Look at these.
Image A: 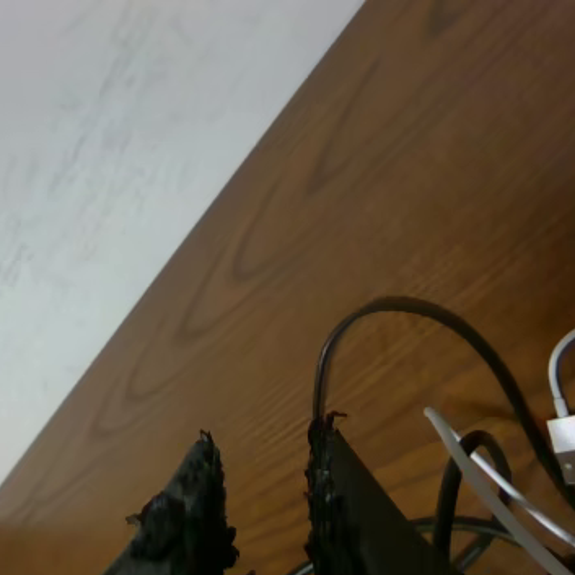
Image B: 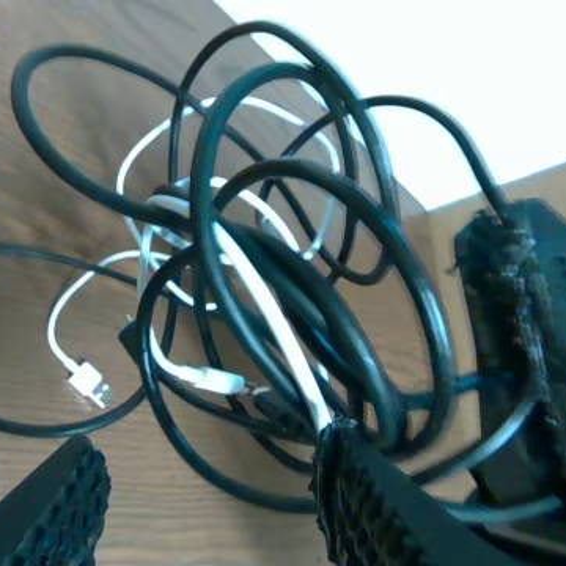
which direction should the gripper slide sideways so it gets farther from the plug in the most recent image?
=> right
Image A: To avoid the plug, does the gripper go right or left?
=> left
